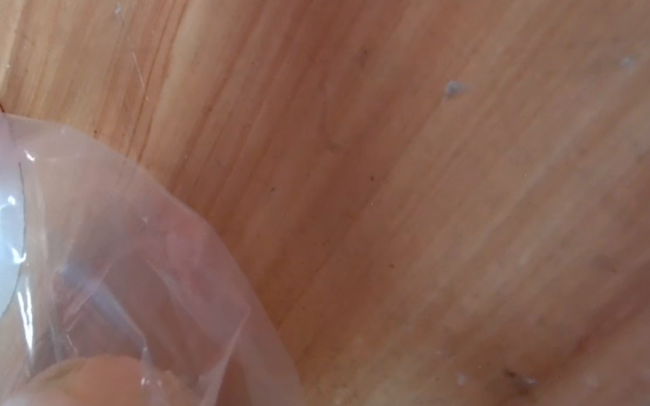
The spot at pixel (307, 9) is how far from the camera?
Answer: 12.1 centimeters
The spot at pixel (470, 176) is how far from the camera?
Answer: 10.7 centimeters
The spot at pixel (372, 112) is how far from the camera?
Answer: 11.5 centimeters
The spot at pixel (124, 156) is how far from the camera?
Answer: 15.1 centimeters
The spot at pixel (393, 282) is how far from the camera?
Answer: 11.5 centimeters
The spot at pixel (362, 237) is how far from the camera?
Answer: 11.7 centimeters
